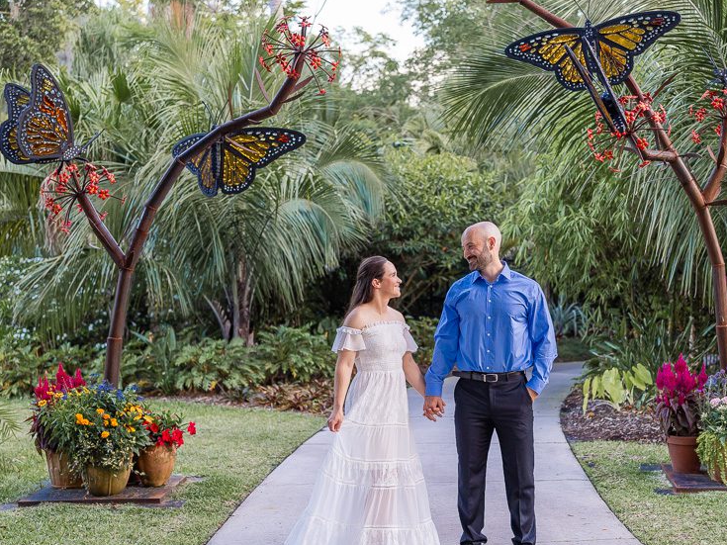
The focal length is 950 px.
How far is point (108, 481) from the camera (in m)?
6.395
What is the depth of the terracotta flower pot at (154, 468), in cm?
669.1
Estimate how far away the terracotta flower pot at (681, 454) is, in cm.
679.7
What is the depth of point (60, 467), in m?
6.613
